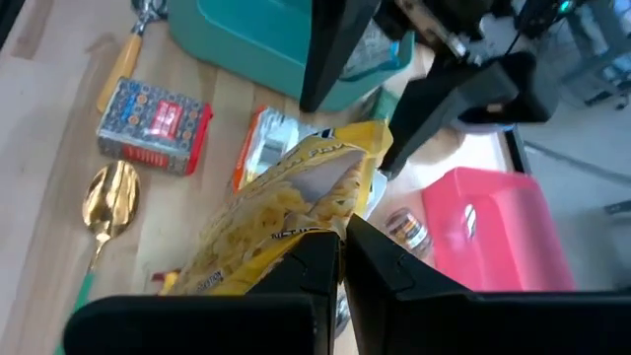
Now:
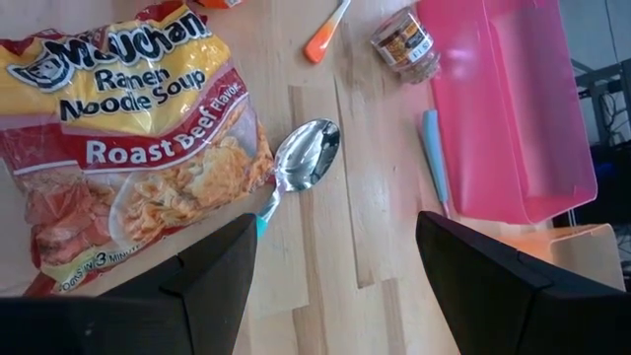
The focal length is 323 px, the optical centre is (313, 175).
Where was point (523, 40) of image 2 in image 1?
[520, 211]
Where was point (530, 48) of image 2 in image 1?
[528, 219]
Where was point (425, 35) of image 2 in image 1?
[420, 229]
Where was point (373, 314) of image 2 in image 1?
out of view
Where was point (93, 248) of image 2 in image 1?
out of view
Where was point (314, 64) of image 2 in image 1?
hidden
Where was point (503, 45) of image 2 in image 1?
[504, 214]
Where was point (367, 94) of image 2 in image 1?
hidden
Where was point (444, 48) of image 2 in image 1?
[442, 230]
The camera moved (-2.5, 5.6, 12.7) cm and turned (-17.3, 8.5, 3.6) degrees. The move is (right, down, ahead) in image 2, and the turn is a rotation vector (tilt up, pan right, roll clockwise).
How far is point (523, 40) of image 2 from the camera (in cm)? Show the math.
Same point in image 1: (520, 211)
Lens distortion: small
Corrected for the turn = (520, 211) rotated by (17.3, -8.5, -3.6) degrees = (459, 103)
Parallax in x = 459 - 523 = -64 px
Pixels from centre = 459 - 313 = 146 px
Depth = (focal length * move right - pixels from centre * move ahead) / parallax = (323 * (-2.5) - 146 * 12.7) / (-64) = (-807.5 - 1854.2) / (-64) = -2661.7 / (-64) = 41.6 cm
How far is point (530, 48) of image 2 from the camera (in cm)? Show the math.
Same point in image 1: (528, 219)
Lens distortion: small
Corrected for the turn = (528, 219) rotated by (17.3, -8.5, -3.6) degrees = (465, 110)
Parallax in x = 465 - 530 = -65 px
Pixels from centre = 465 - 313 = 152 px
Depth = (focal length * move right - pixels from centre * move ahead) / parallax = (323 * (-2.5) - 152 * 12.7) / (-65) = (-807.5 - 1930.4) / (-65) = -2737.9 / (-65) = 42.1 cm
